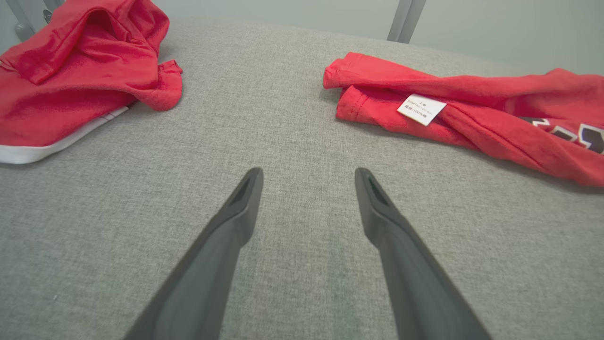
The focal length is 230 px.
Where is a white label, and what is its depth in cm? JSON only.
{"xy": [420, 107], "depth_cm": 17.7}
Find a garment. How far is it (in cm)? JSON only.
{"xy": [527, 118], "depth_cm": 17.9}
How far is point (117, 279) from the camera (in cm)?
11.3
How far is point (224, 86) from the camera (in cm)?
21.6
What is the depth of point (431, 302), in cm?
5.4
